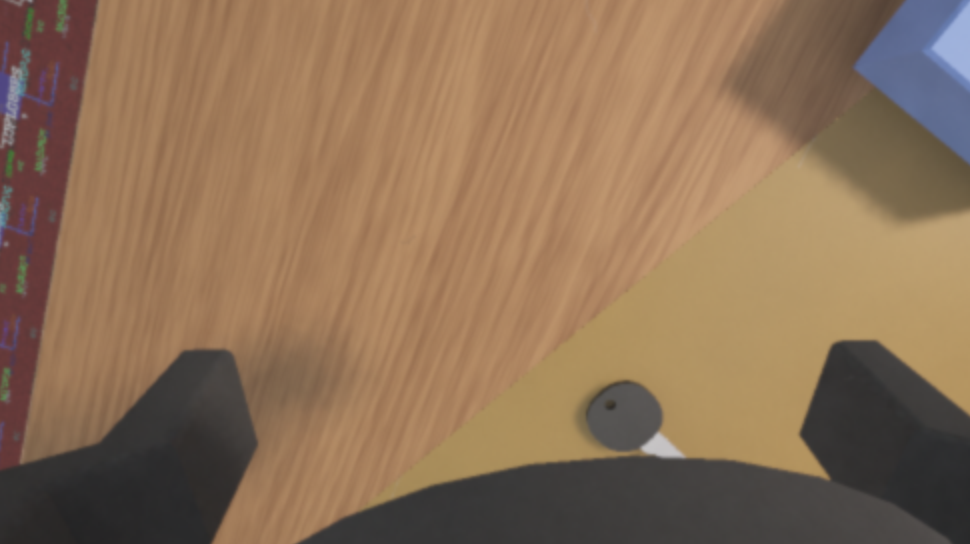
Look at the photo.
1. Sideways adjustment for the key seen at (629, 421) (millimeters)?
right 41 mm
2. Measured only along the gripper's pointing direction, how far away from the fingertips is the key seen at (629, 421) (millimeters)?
70 mm
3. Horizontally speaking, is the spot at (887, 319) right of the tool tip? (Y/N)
Y
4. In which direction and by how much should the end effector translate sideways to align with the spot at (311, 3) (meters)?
left 0.057 m
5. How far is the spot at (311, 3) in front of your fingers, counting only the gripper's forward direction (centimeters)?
11.1 cm
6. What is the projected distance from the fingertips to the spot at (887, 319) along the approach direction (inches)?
3.0 in
